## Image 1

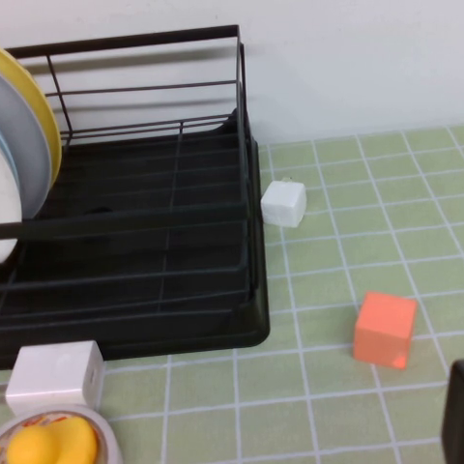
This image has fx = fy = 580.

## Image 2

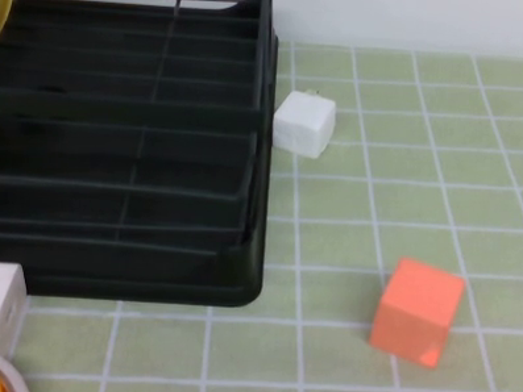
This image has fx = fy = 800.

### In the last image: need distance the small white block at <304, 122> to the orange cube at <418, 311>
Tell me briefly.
About 7.1 in, straight-line.

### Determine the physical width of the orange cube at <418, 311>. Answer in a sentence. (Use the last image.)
It measures about 1.5 in.

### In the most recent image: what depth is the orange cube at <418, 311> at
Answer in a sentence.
The depth is 16.4 in.

